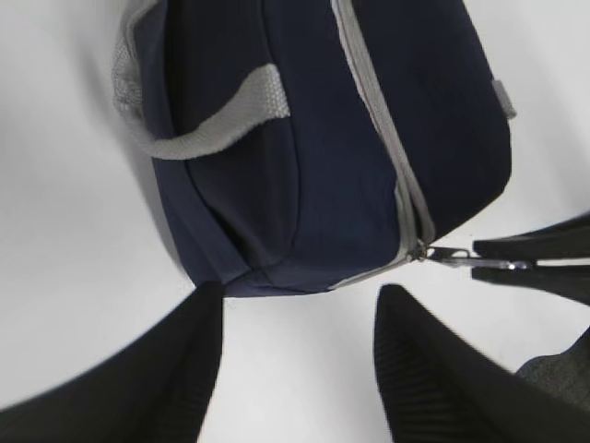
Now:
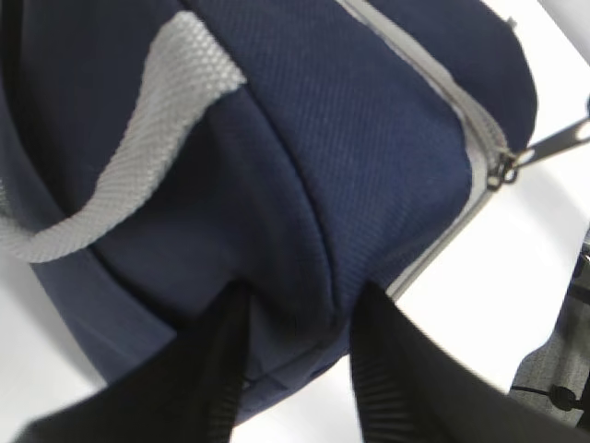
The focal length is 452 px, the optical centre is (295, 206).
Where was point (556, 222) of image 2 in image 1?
out of view
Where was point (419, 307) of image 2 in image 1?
[443, 281]
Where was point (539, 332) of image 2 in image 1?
[552, 344]
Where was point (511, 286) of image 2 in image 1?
[538, 295]
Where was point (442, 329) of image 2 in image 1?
[458, 306]
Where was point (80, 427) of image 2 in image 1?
on the gripper
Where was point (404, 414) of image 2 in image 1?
on the gripper
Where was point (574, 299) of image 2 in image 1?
out of view
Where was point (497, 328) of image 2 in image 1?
[511, 324]
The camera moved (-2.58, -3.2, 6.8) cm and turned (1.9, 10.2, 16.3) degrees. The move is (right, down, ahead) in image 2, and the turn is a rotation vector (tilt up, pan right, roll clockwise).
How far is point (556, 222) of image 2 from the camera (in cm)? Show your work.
In image 1: out of view, so can't triangulate
Depth by eye ≈ 49.3 cm
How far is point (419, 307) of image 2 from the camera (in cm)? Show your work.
In image 1: (443, 281)
Lens distortion: small
Without the rotation = (443, 281) rotated by (-1.9, -10.2, -16.3) degrees = (376, 261)
Shift in y = 261 - 307 = -46 px
Pixels from centre = 261 - 206 = 55 px
Depth = (focal length * move down - pixels from centre * move ahead) / shift = (452 * (-3.2) - 55 * 6.8) / (-46) = (-1446.4 - 374) / (-46) = -1820.4 / (-46) = 39.6 cm
